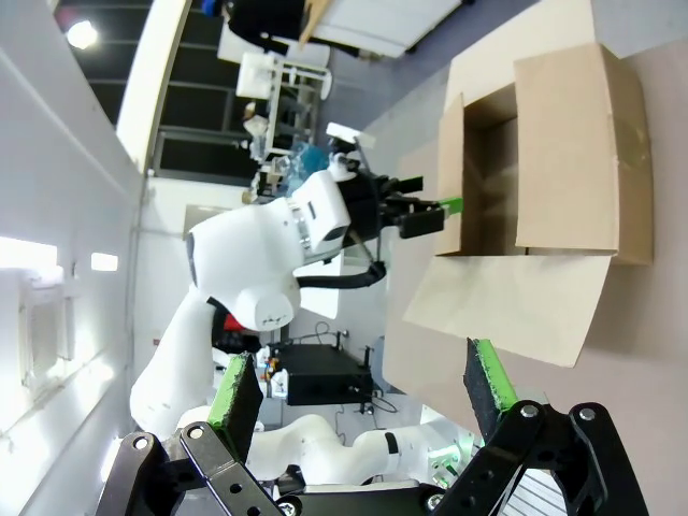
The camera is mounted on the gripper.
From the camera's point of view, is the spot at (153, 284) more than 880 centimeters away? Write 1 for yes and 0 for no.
0

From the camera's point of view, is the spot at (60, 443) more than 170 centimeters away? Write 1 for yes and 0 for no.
1

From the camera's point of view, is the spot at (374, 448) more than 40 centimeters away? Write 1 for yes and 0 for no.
1

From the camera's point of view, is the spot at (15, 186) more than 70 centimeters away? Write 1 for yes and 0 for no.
1

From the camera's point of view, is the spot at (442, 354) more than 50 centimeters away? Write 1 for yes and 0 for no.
1

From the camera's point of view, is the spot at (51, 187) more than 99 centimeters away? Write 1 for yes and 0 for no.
1

